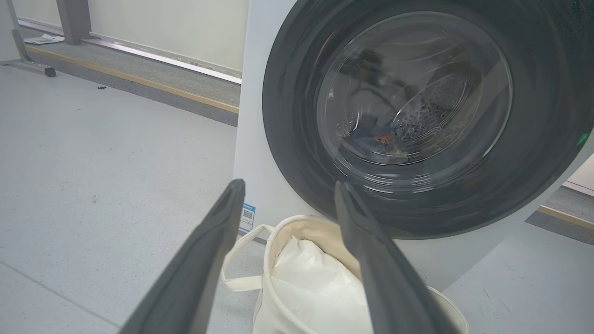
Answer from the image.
<question>Estimate the distance from the camera to the spot at pixel [312, 152]. Measure in cm.</question>
<answer>46.5 centimetres</answer>
<question>Of the spot at pixel [310, 211] and the spot at pixel [465, 86], which sits deeper in the scene?</question>
<answer>the spot at pixel [310, 211]</answer>
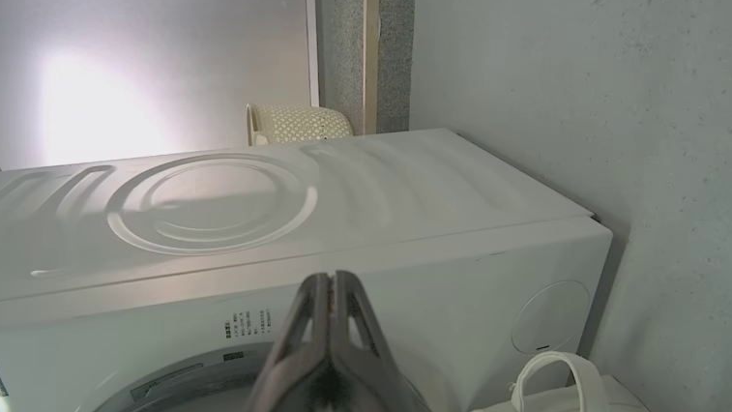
<question>Estimate the distance from the camera to the spot at pixel [323, 67]. Measure in cm.</question>
<answer>134.3 centimetres</answer>
<question>Of the spot at pixel [461, 21] and the spot at pixel [203, 356], which sits deeper in the scene?</question>
<answer>the spot at pixel [461, 21]</answer>
